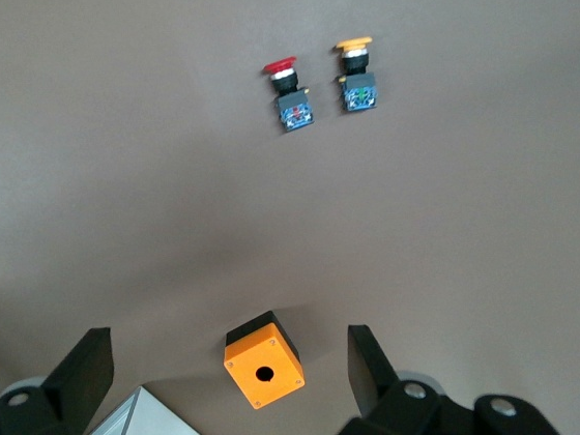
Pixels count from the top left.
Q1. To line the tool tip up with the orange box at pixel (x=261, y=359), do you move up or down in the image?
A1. down

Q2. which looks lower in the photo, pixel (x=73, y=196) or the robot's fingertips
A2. the robot's fingertips

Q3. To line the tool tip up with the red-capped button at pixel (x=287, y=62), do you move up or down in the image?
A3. up

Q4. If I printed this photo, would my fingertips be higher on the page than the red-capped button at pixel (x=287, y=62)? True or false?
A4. false

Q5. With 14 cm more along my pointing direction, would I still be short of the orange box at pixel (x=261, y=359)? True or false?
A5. true

